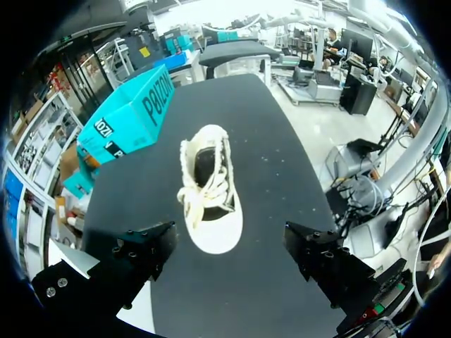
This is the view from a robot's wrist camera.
Query: How much jaw opening does the shoe require? A rough figure will do. Answer in a sentence.
Result: I'd estimate 92 mm.
Query: Depth to the shoe, please. A rough figure will do. Tell me briefly.
Result: Approximately 206 mm.
